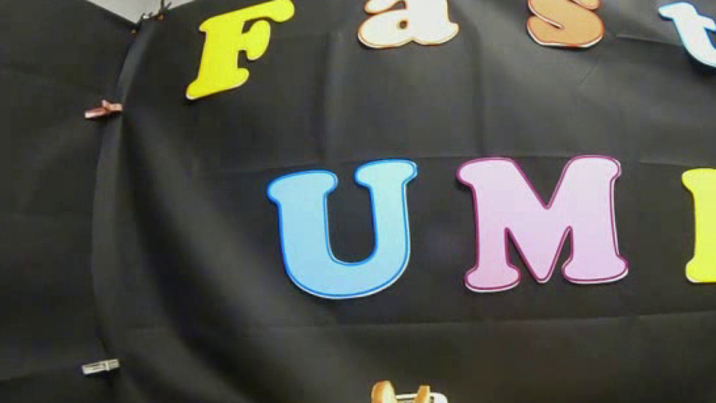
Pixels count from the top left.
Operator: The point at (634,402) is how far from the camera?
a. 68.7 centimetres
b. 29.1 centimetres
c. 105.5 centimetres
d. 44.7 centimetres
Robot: a
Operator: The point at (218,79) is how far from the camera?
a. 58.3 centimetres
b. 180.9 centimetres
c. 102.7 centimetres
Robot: c
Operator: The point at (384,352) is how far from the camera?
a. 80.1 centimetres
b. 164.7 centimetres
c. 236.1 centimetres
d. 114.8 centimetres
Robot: a
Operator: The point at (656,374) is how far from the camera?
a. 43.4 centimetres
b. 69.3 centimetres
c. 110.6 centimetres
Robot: b
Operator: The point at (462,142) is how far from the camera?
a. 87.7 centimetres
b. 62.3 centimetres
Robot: a
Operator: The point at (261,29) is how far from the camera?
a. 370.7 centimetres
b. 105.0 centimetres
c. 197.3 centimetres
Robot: b
